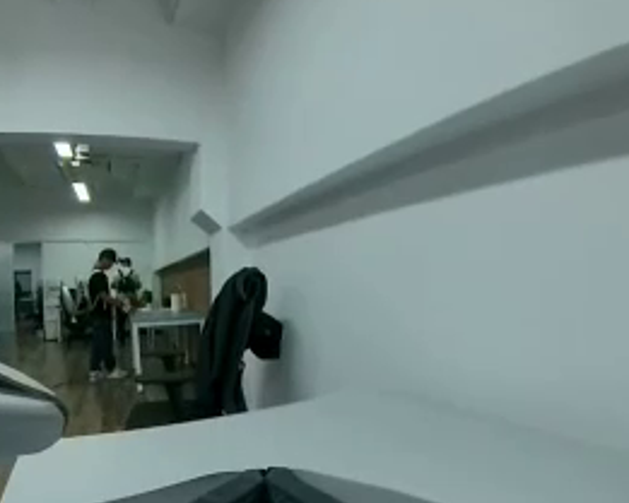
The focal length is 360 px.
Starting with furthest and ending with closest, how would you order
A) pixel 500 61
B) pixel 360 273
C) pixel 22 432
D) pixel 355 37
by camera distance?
pixel 360 273
pixel 355 37
pixel 500 61
pixel 22 432

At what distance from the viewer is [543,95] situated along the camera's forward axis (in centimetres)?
76.2

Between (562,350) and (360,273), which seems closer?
(562,350)

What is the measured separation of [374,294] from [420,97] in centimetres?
74.7

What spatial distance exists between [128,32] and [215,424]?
9.887ft

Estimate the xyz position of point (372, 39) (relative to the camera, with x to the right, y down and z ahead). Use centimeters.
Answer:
(20.9, -73.7, 119.0)

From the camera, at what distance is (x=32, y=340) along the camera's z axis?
15.892ft

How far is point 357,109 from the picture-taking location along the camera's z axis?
4.165 feet

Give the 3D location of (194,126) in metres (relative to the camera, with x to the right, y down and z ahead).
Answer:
(-0.924, -0.999, 2.696)

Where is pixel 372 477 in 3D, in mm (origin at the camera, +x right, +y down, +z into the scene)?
(107, 387, 552)

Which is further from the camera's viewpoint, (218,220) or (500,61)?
(218,220)

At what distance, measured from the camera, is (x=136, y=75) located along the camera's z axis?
8.165ft

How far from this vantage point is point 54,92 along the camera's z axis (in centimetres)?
216.4

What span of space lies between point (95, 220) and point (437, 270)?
19.169 feet

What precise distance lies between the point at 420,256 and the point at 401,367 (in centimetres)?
40.3

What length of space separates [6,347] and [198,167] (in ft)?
16.854

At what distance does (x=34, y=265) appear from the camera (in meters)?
4.931

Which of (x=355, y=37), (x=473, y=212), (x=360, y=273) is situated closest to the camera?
(x=473, y=212)

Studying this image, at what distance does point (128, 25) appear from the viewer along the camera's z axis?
97.34 inches

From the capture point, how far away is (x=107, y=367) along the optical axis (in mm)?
4048

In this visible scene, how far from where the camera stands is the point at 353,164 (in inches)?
52.17

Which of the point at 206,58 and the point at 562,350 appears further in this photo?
the point at 206,58

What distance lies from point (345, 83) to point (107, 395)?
3550 millimetres
